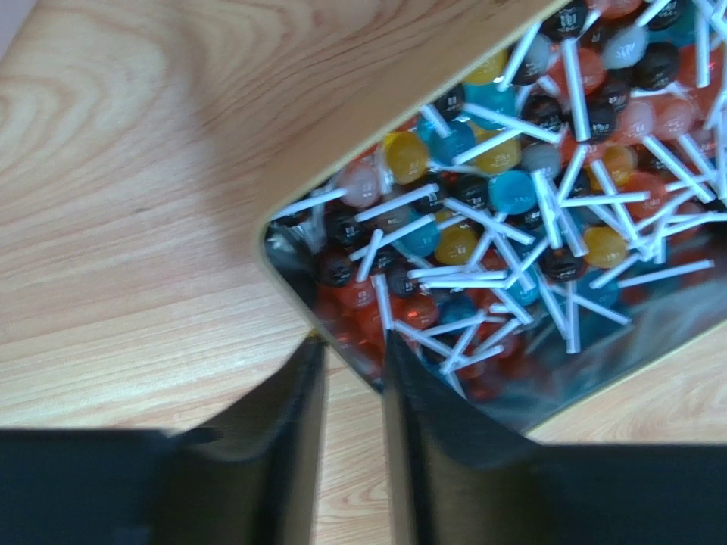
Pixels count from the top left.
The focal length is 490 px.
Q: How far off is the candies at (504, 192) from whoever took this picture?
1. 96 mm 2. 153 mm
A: 2
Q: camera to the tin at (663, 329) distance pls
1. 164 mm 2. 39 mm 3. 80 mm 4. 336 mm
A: 1
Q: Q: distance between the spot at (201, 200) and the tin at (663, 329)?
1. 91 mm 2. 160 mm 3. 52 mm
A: 2
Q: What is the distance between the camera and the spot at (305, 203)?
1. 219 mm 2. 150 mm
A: 2
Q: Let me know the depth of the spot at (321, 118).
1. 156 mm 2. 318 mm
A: 1
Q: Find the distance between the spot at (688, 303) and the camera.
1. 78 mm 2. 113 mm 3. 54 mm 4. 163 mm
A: 4
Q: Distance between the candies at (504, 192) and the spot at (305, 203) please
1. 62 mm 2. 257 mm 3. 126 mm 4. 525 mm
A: 1
